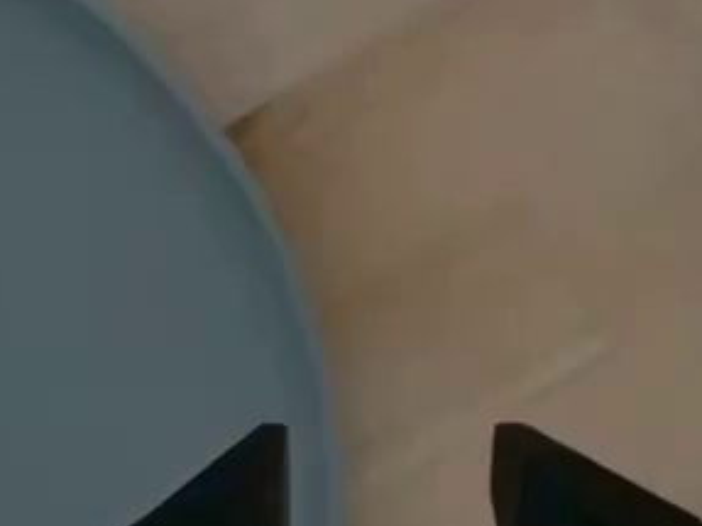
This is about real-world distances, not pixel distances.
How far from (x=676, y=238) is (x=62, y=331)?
14.9 centimetres

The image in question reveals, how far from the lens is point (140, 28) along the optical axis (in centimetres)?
17.7

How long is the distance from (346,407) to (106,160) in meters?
0.082

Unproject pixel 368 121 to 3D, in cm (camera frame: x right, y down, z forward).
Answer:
(0.4, -3.3, 18.7)

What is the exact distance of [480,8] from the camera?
185mm

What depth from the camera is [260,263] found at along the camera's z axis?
180mm

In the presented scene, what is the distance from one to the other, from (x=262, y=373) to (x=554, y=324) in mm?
74

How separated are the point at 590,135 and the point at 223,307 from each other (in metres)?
0.095

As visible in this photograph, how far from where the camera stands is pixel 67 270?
17.6cm

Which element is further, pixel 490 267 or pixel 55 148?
pixel 490 267

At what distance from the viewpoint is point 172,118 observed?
0.173 meters

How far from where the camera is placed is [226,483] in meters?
0.082

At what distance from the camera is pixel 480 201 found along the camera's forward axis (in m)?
0.192

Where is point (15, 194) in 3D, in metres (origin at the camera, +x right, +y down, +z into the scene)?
(-0.073, -0.015, 0.173)

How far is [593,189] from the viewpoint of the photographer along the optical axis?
0.194 m

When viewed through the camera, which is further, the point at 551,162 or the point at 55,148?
the point at 551,162

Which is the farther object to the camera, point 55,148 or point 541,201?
point 541,201

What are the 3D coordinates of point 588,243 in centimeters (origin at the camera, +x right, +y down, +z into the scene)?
(5.8, -0.4, 19.6)

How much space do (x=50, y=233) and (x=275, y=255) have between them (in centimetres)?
5.0

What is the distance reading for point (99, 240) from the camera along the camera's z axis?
0.176 metres

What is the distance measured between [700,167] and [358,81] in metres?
0.085
